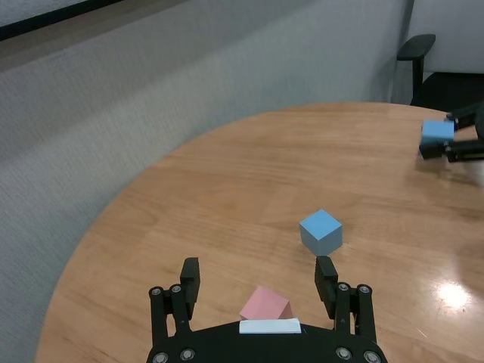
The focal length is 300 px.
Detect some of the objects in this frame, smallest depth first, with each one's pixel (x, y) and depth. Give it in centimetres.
- pink block: [263, 304], 24.2 cm
- black office chair: [443, 91], 107.8 cm

